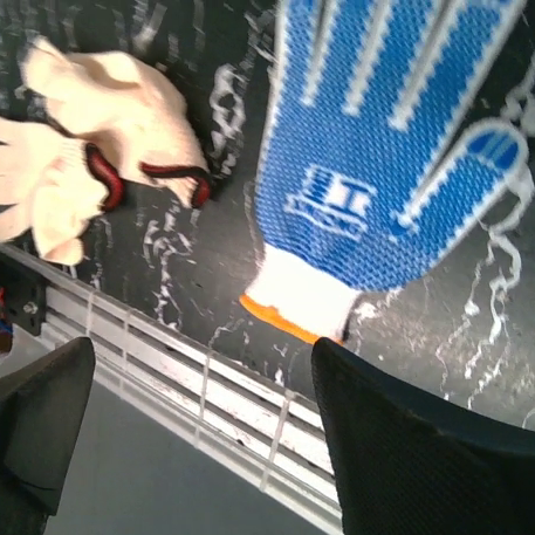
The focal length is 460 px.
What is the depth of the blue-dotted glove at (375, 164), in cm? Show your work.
Real size: about 13.5 cm
Edge pixels: (262, 150), (507, 182)
Size in the image = sqrt((507 - 262)^2 + (182 - 150)^2) = 247 px
Distance from the camera = focal length * real size / size in the image = 460 * 13.5 / 247 = 25.1 cm
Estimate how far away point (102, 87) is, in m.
0.325
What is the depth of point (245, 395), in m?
0.357
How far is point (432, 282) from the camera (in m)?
0.255
